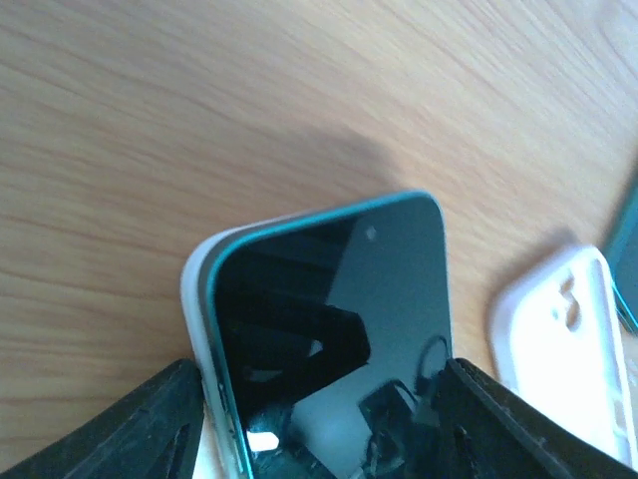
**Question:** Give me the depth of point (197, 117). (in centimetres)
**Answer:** Depth: 9.6 cm.

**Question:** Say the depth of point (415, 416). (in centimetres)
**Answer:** I'd estimate 12.3 cm.

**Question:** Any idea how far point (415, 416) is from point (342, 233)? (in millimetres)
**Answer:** 65 mm

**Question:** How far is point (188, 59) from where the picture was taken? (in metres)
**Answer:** Approximately 0.094 m.

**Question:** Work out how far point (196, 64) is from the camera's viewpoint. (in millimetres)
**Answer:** 95 mm from the camera.

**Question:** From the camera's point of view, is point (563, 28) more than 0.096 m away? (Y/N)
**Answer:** Y

